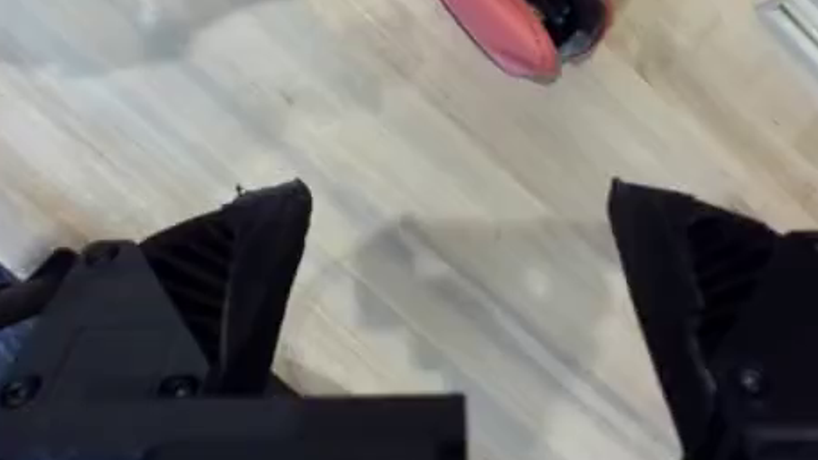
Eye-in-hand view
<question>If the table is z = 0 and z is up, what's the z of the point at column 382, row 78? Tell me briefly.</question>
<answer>It's 0.0 centimeters up.</answer>
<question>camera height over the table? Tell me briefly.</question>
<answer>It's 53.7 centimeters up.</answer>
